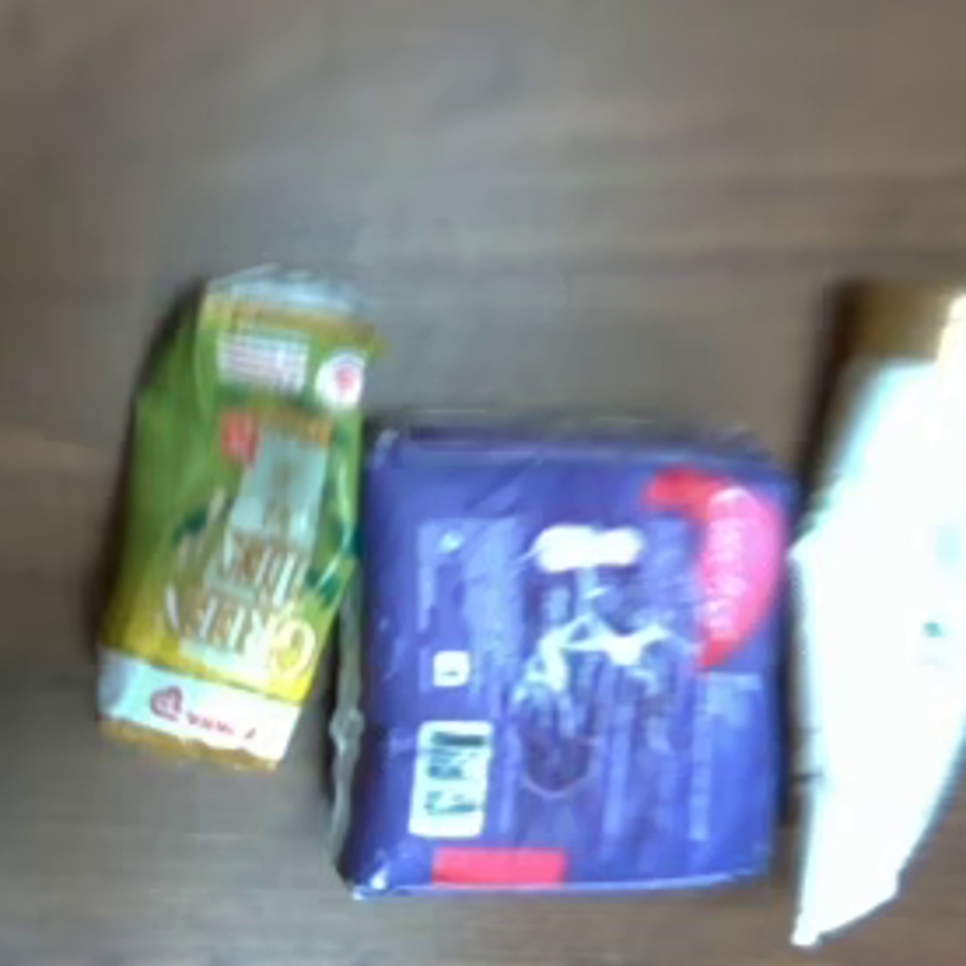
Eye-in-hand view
Operator: Would a ruler show the purple pack as wider than 20 cm?
Robot: no
